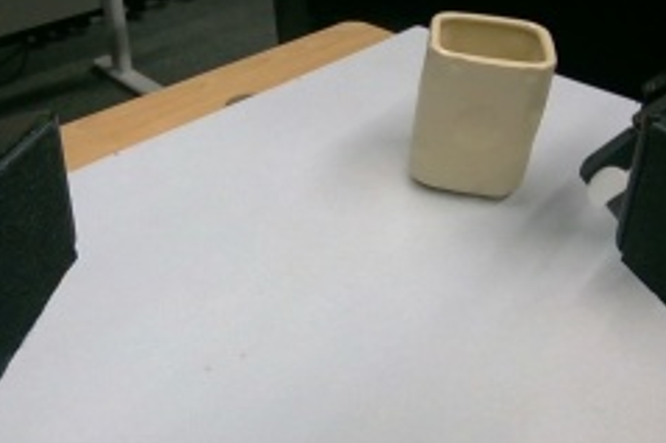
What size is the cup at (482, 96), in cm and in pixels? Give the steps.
Physical span: about 12.9 cm
Opposite edges: (465, 192), (498, 17)
Span in pixels = sqrt((498 - 465)^2 + (192 - 17)^2) = 178 px
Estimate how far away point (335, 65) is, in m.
0.62
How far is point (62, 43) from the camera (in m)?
2.27
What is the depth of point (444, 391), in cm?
30.0
